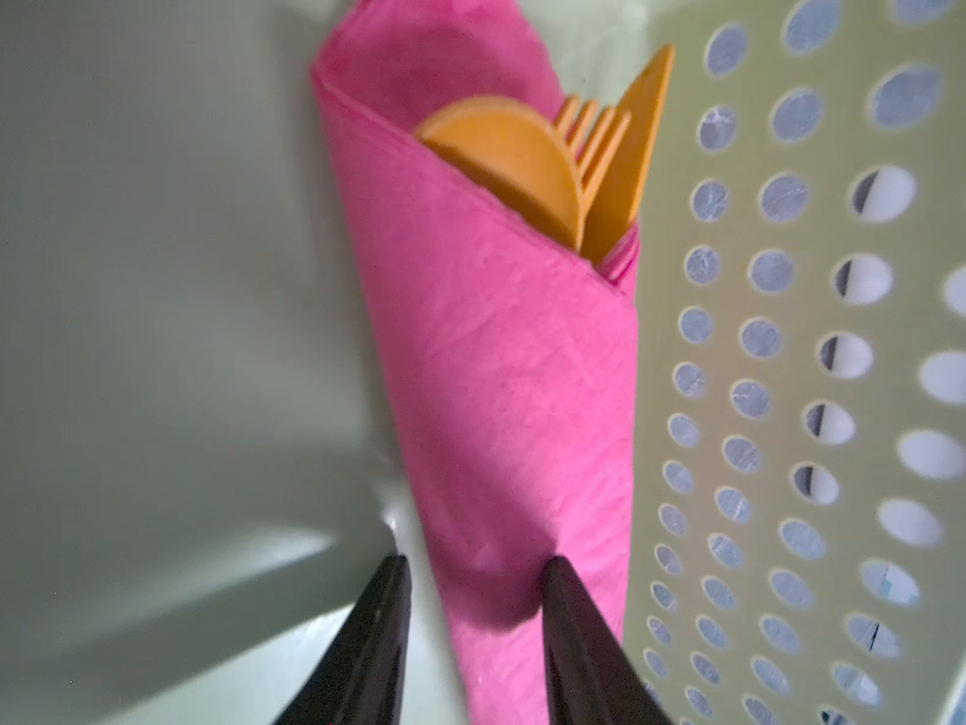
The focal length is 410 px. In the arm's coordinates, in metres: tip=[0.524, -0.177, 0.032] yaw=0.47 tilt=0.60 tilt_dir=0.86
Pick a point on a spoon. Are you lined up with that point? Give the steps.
Spoon: pixel (505, 164)
Where the gripper would land if it went straight down: (471, 584)
Error right in the image ≈ 0.002 m
Error up in the image ≈ 0.084 m
Image right, in the arm's axes = (cos(yaw), sin(yaw)) = (cos(0.47), sin(0.47)) = (0.892, 0.453)
Image up, in the arm's axes = (-sin(yaw), cos(yaw)) = (-0.453, 0.892)
Move = error right * image right + error up * image up = 0.002 * (0.892, 0.453) + 0.084 * (-0.453, 0.892) = (-0.036, 0.076) m
Goal = tip + move = (0.524, -0.177) + (-0.036, 0.076) = (0.488, -0.101) m
Distance to move = sqrt((-0.036)^2 + 0.076^2) = 0.084 m
Lined up (within 0.02 m)? 0.084 >= 0.02, so no
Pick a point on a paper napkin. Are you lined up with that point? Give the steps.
Paper napkin: pixel (490, 376)
Where the gripper would land if it went straight down: (471, 584)
Error right in the image ≈ -0.001 m
Error up in the image ≈ 0.050 m
Image right, in the arm's axes = (cos(yaw), sin(yaw)) = (cos(0.47), sin(0.47)) = (0.892, 0.453)
Image up, in the arm's axes = (-sin(yaw), cos(yaw)) = (-0.453, 0.892)
Move = error right * image right + error up * image up = -0.001 * (0.892, 0.453) + 0.050 * (-0.453, 0.892) = (-0.024, 0.044) m
Goal = tip + move = (0.524, -0.177) + (-0.024, 0.044) = (0.500, -0.133) m
Distance to move = sqrt((-0.024)^2 + 0.044^2) = 0.050 m
Lined up (within 0.02 m)? 0.050 >= 0.02, so no
